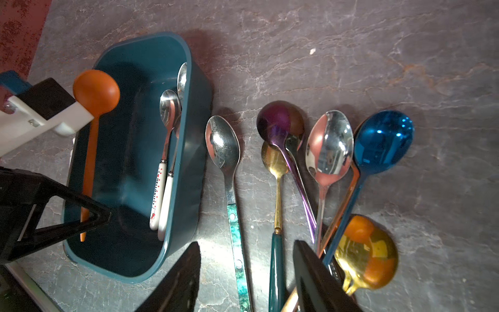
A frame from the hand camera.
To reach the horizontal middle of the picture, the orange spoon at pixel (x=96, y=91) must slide right.
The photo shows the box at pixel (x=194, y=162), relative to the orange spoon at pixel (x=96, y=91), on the right.
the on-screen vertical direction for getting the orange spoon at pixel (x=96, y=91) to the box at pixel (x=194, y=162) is down
